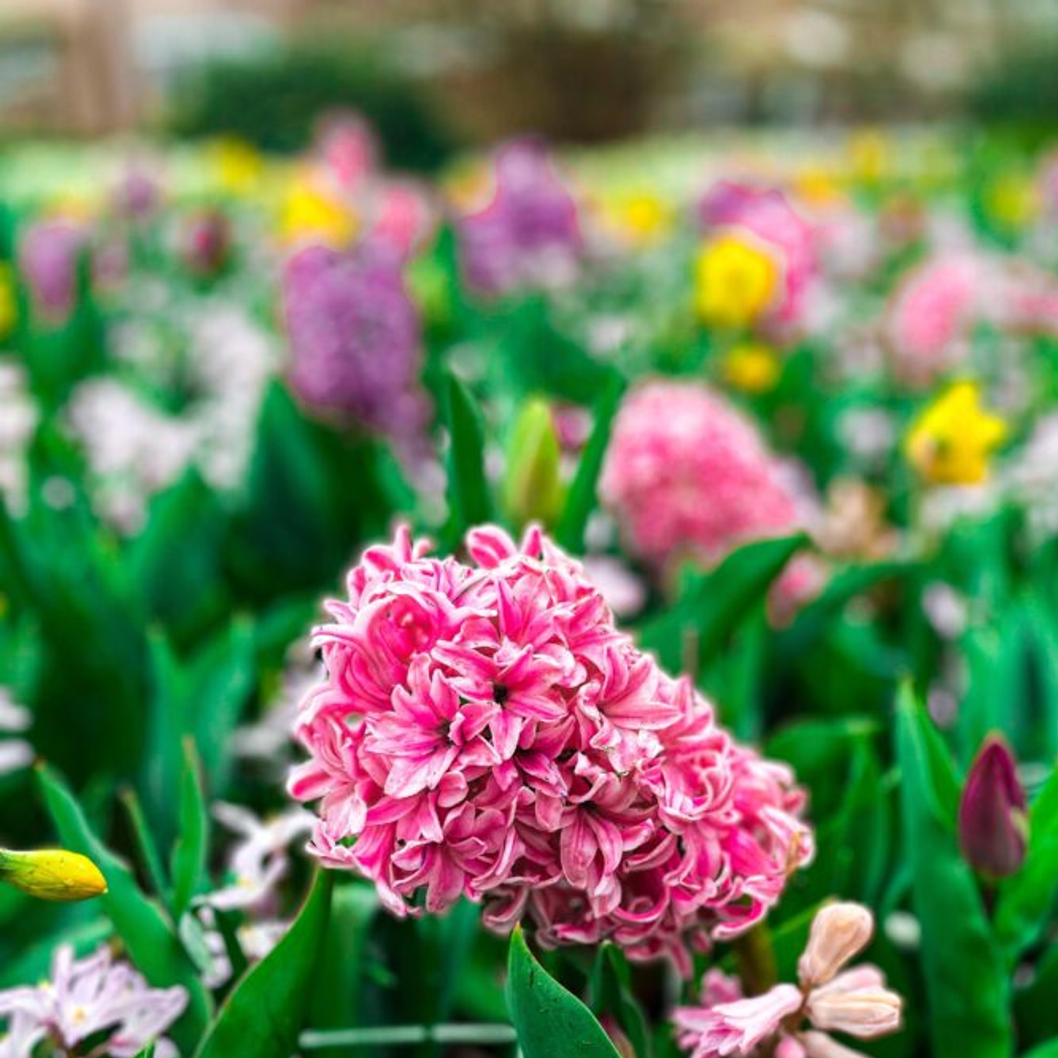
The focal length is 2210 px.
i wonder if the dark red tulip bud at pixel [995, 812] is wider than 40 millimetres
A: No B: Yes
A: No
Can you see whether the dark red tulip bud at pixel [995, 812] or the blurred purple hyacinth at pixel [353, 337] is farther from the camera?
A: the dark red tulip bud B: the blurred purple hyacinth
B: the blurred purple hyacinth
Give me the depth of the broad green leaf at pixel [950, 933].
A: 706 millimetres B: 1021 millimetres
A: 706 millimetres
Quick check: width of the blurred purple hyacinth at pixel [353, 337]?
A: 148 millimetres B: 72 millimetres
B: 72 millimetres
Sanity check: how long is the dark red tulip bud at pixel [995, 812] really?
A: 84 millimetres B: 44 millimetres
B: 44 millimetres
